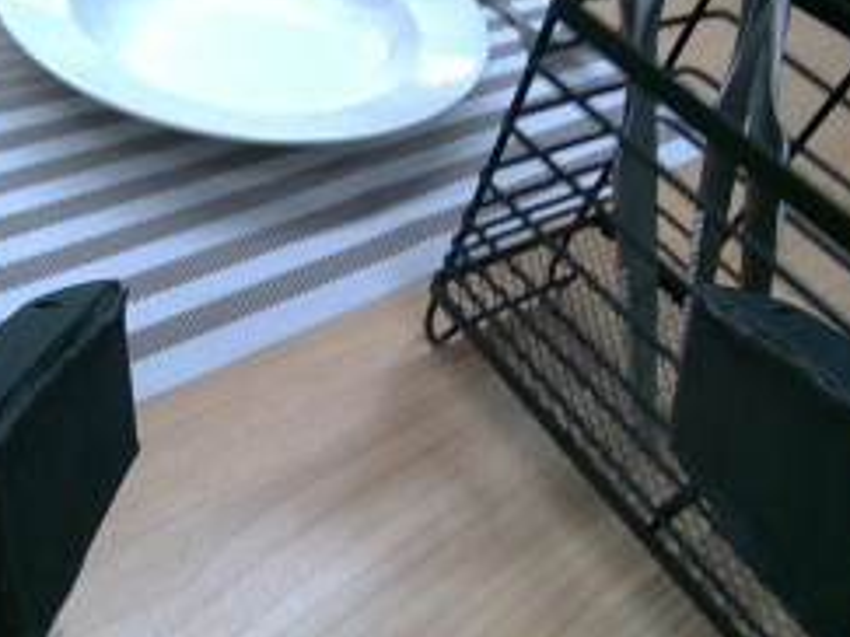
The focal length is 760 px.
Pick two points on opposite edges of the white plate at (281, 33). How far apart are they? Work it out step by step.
True size ≈ 19.7 cm
Edge pixels: (12, 31), (484, 31)
Size in the image = 484 − 12 = 472 px
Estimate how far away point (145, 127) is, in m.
0.311
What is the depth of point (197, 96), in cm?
31.9
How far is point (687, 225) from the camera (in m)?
0.335
